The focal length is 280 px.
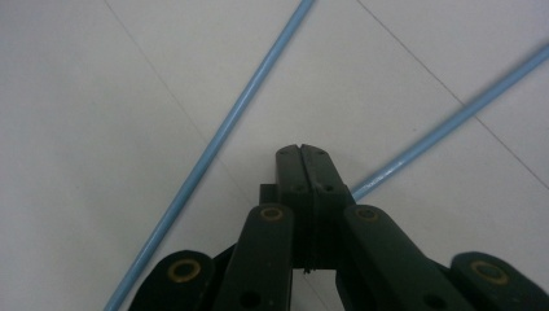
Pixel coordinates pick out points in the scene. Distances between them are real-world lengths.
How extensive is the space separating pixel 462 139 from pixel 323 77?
0.199 feet

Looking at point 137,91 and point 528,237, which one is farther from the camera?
point 137,91

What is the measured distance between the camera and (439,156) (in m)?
0.109

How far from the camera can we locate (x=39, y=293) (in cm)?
11.3

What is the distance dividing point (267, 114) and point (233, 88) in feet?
0.062

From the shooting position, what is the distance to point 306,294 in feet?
0.340

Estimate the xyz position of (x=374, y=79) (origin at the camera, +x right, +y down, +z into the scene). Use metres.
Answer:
(0.042, -0.032, 0.118)

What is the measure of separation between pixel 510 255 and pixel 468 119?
5.2 cm

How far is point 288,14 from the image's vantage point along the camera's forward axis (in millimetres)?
127

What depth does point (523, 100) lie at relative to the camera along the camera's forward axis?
110mm

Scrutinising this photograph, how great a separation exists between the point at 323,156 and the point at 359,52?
0.057 meters

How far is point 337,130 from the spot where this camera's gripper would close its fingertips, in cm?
2.4

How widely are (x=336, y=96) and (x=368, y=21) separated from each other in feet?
0.124

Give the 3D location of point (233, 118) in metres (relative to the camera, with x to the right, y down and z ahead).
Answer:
(-0.017, -0.015, 0.119)

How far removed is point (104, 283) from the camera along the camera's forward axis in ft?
0.365

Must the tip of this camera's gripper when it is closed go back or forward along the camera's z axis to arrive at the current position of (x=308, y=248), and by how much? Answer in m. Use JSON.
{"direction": "back", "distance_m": 0.040}

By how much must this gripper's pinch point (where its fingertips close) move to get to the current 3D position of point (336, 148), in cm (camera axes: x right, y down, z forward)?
(1.6, -0.9, 0.1)

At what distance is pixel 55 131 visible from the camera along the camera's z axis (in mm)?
126

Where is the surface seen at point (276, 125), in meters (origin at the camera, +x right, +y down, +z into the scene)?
(0.001, -0.012, 0.118)

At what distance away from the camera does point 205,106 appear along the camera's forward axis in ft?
0.400

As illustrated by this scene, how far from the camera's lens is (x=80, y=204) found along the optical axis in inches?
4.67

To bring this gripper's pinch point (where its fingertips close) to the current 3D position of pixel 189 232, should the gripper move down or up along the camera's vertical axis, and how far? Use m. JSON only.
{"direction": "down", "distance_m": 0.024}

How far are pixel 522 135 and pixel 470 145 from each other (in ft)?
0.065
